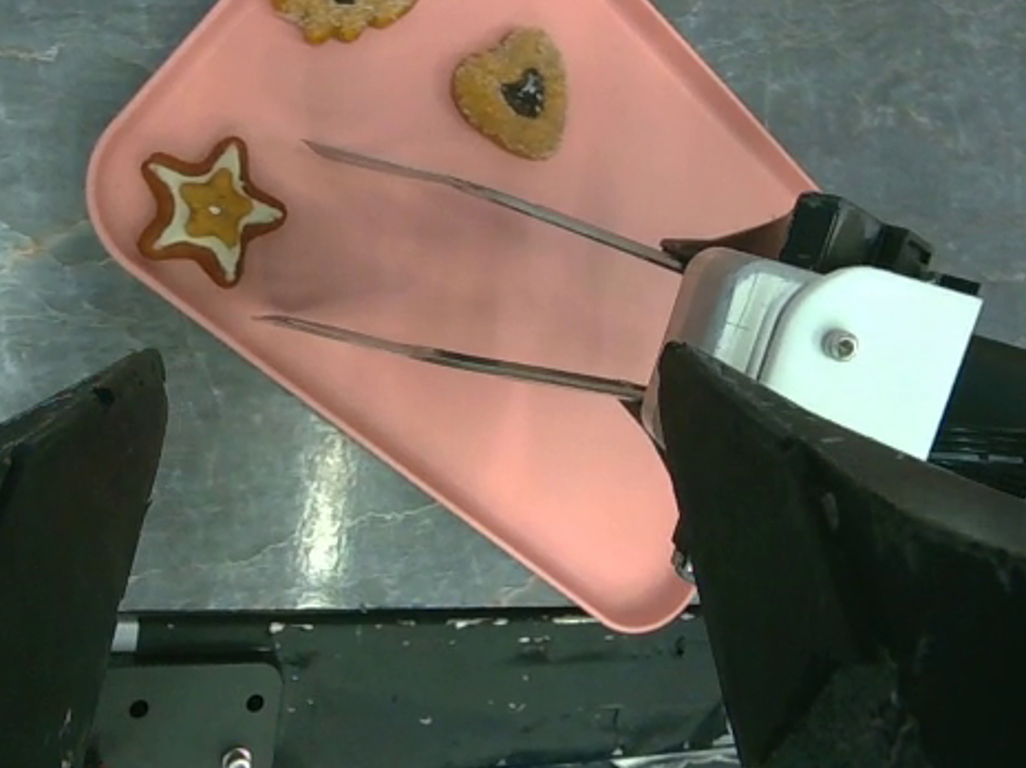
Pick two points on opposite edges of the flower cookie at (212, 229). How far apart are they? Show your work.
Actual size ≈ 4.6 cm
Edges: (211, 276), (215, 146)
Size in pixels = √((215 − 211)² + (276 − 146)²) = 130 px
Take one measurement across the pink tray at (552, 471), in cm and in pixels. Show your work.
Actual size ≈ 22.0 cm
Edges: (343, 427), (680, 39)
Size in pixels = √((680 − 343)² + (427 − 39)²) = 514 px
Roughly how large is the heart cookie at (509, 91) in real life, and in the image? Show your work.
Actual size ≈ 4.7 cm
Edges: (509, 34), (509, 151)
Size in pixels = 151 − 34 = 117 px
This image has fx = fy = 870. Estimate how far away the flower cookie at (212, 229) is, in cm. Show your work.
Depth = focal length × actual size ÷ size in pixels = 870 × 4.6 ÷ 130 = 30.8 cm
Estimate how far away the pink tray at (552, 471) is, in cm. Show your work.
Depth = focal length × actual size ÷ size in pixels = 870 × 22.0 ÷ 514 = 37.2 cm
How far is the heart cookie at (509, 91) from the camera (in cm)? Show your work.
Depth = focal length × actual size ÷ size in pixels = 870 × 4.7 ÷ 117 = 34.9 cm
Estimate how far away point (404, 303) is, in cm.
33.8
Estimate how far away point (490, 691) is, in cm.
35.1
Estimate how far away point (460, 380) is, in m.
0.347
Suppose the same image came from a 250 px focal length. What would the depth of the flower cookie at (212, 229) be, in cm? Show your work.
Depth = focal length × actual size ÷ size in pixels = 250 × 4.6 ÷ 130 = 8.8 cm
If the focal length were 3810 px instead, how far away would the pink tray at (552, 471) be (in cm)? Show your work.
Depth = focal length × actual size ÷ size in pixels = 3810 × 22.0 ÷ 514 = 163.1 cm
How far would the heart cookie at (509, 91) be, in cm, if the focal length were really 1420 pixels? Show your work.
Depth = focal length × actual size ÷ size in pixels = 1420 × 4.7 ÷ 117 = 57.0 cm
